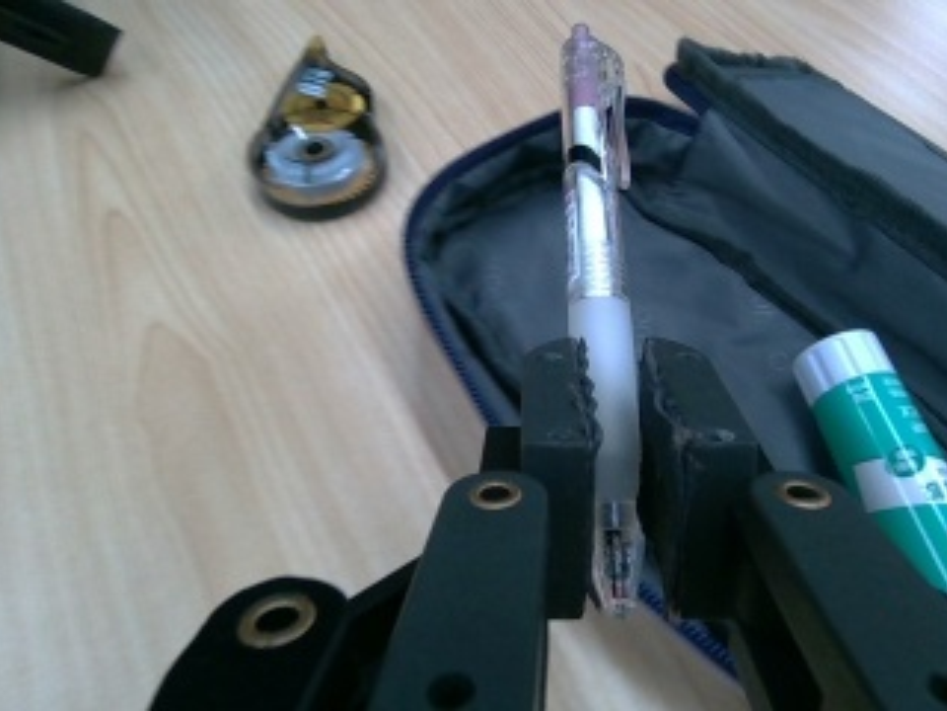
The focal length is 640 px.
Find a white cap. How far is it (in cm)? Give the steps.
Location: (844, 356)
Edges: (797, 380), (879, 346)
Apparent size = sqrt((879 - 797)**2 + (380 - 346)**2) = 89 px
Physical size ~ 2.3 cm
Distance from the camera = focal length * physical size / apparent size = 640 * 2.3 / 89 = 16.5 cm
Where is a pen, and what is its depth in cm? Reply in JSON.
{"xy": [596, 146], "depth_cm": 14.7}
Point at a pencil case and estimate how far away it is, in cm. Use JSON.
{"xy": [815, 229], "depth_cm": 20.3}
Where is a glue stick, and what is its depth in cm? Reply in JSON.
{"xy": [883, 448], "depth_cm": 16.2}
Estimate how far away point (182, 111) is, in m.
0.27
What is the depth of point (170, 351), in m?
0.20
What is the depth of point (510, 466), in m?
0.08
